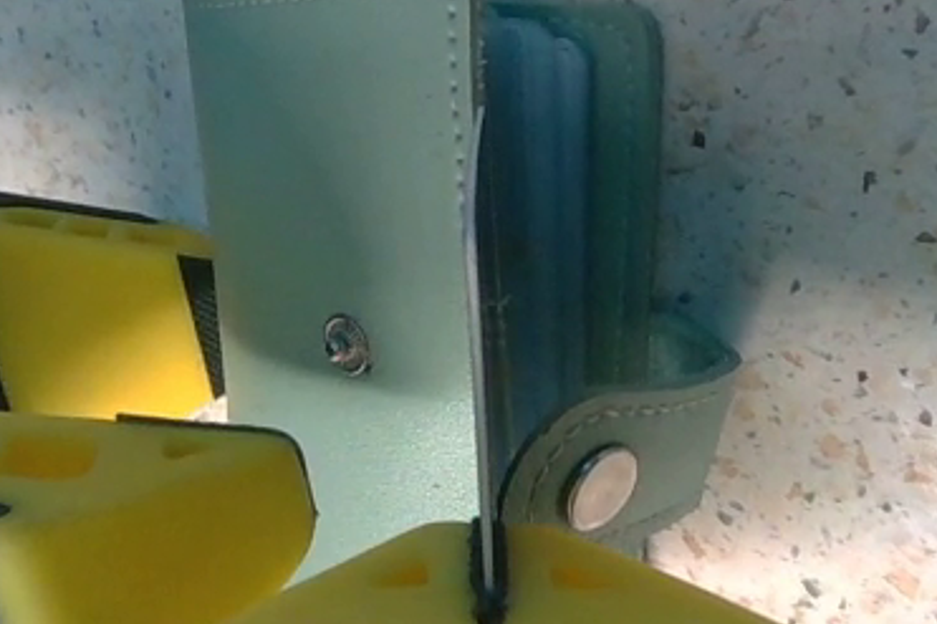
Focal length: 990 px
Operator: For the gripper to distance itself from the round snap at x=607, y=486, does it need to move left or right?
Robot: left
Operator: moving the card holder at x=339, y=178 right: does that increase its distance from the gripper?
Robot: no
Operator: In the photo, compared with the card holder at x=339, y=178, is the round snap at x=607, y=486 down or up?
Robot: down
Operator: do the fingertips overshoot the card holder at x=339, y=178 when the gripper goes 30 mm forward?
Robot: no
